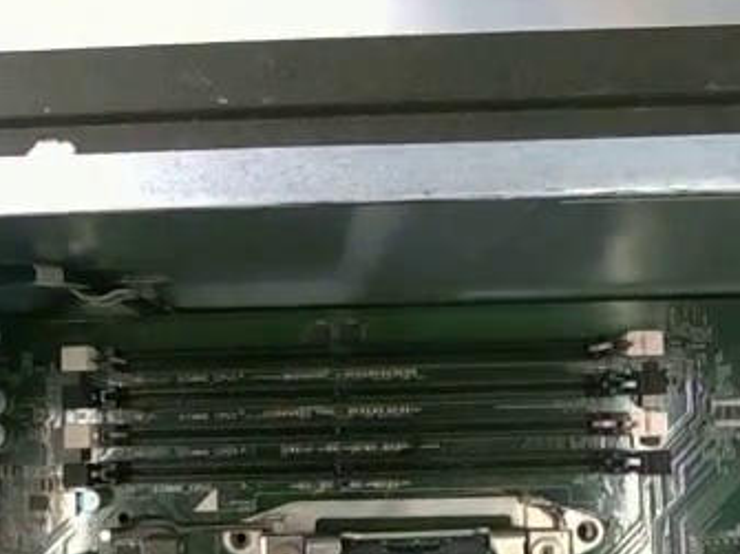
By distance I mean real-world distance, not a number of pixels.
distance from the point at (x=392, y=118) to the point at (x=557, y=530) is roughly 7 inches
The distance separating the point at (x=9, y=352) and the metal case wall at pixel (x=217, y=188) is roughly 6 inches.
Between the point at (x=85, y=407) and the metal case wall at pixel (x=217, y=188), the object deeper in the scene is the point at (x=85, y=407).
The scene depth at the point at (x=392, y=118) is 4 inches.
The photo places the point at (x=9, y=352) at a depth of 9 inches.
Straight-line distance, the point at (x=301, y=325) to the point at (x=45, y=38): 5 inches.
Along the camera's viewing axis, the point at (x=588, y=508) is 10 inches out.
Looking through the camera, the point at (x=45, y=38) is about 11 inches away.
